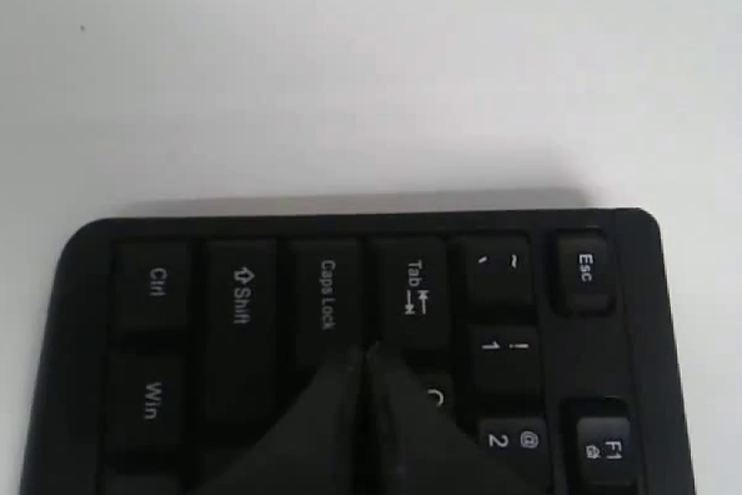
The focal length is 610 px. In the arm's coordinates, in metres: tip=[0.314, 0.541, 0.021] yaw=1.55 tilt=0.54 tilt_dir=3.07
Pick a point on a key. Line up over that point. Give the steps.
Key: at (412, 264)
Where the gripper would land: (355, 410)
Error right in the image ≈ 0.011 m
Error up in the image ≈ 0.033 m
Image right, in the arm's axes = (cos(yaw), sin(yaw)) = (cos(1.55), sin(1.55)) = (0.021, 1.000)
Image up, in the arm's axes = (-sin(yaw), cos(yaw)) = (-1.000, 0.021)
Move = error right * image right + error up * image up = 0.011 * (0.021, 1.000) + 0.033 * (-1.000, 0.021) = (-0.033, 0.012) m
Goal = tip + move = (0.314, 0.541) + (-0.033, 0.012) = (0.281, 0.553) m
Distance to move = sqrt((-0.033)^2 + 0.012^2) = 0.035 m
Lined up before moving (within 0.02 m)? 0.035 >= 0.02, so no
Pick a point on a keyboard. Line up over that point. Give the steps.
Keyboard: at (190, 326)
Where the gripper would land: (355, 410)
Error right in the image ≈ -0.037 m
Error up in the image ≈ 0.018 m
Image right, in the arm's axes = (cos(yaw), sin(yaw)) = (cos(1.55), sin(1.55)) = (0.021, 1.000)
Image up, in the arm's axes = (-sin(yaw), cos(yaw)) = (-1.000, 0.021)
Move = error right * image right + error up * image up = -0.037 * (0.021, 1.000) + 0.018 * (-1.000, 0.021) = (-0.019, -0.037) m
Goal = tip + move = (0.314, 0.541) + (-0.019, -0.037) = (0.295, 0.504) m
Distance to move = sqrt((-0.019)^2 + (-0.037)^2) = 0.042 m
Lined up before moving (within 0.02 m)? 0.042 >= 0.02, so no
